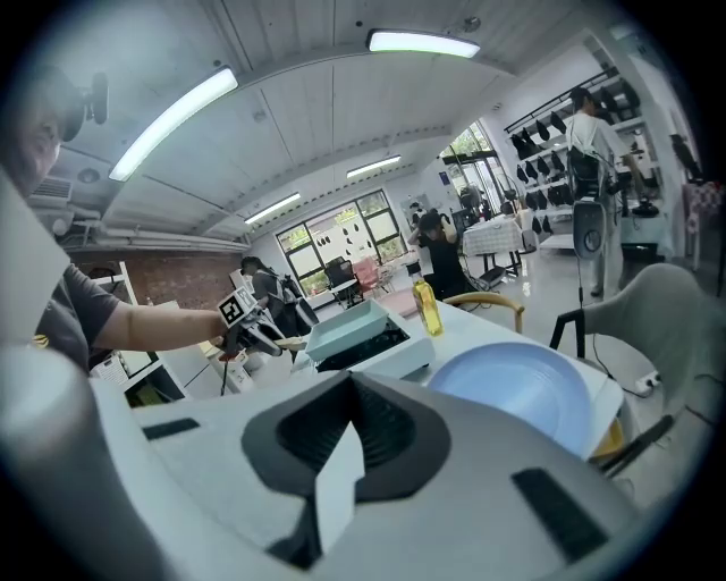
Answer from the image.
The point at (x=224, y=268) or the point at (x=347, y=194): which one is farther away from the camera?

The point at (x=347, y=194).

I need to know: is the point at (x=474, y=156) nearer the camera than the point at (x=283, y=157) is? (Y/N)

N.

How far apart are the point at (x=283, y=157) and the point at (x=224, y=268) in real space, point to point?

298 centimeters.

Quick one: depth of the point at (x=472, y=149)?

473 centimeters.

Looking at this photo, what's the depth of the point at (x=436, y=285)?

209 centimeters.

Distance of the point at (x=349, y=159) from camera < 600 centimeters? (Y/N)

Y.

